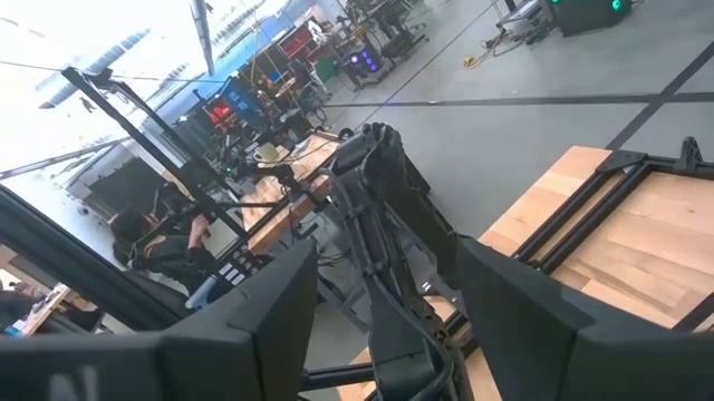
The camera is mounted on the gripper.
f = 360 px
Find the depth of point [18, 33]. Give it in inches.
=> 119.0 in.
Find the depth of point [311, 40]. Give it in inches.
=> 190.4 in.
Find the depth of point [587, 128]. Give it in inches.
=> 89.6 in.
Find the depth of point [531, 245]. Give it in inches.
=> 27.1 in.
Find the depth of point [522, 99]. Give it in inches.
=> 121.2 in.
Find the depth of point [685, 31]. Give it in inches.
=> 93.3 in.
